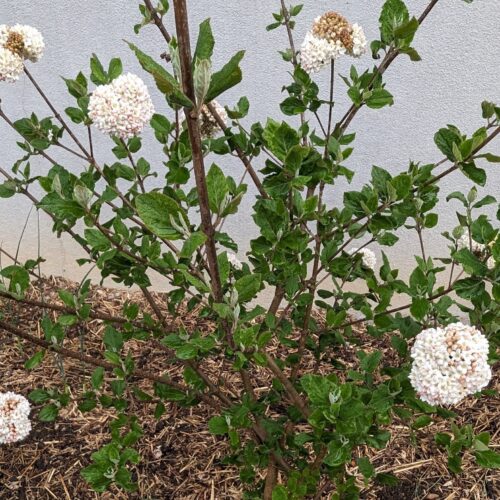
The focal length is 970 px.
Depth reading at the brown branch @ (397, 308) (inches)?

45.7

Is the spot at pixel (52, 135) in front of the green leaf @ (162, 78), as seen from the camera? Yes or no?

No.

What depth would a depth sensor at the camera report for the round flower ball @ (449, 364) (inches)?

36.6

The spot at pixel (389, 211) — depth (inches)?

43.1

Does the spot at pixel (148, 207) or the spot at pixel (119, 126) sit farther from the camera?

spot at pixel (119, 126)

